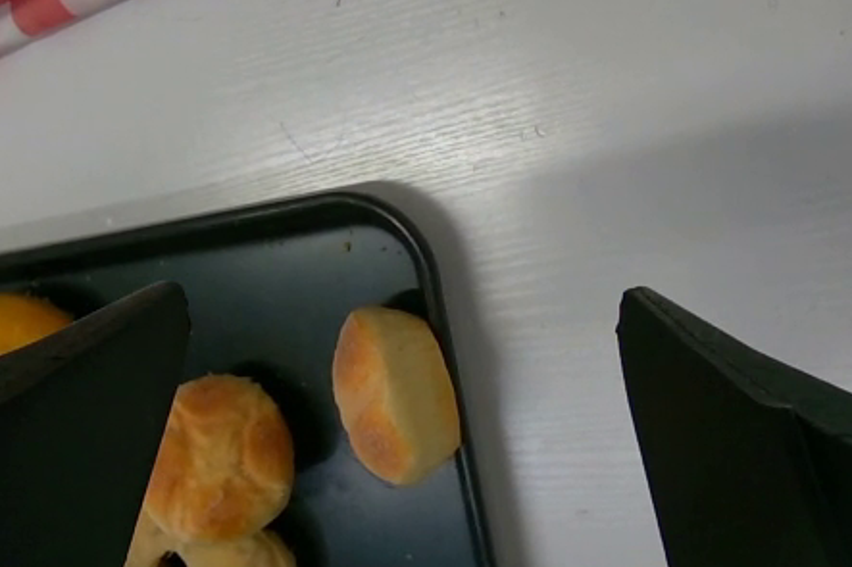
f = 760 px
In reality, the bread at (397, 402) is 4 cm wide.
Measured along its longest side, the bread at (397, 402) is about 6 cm.
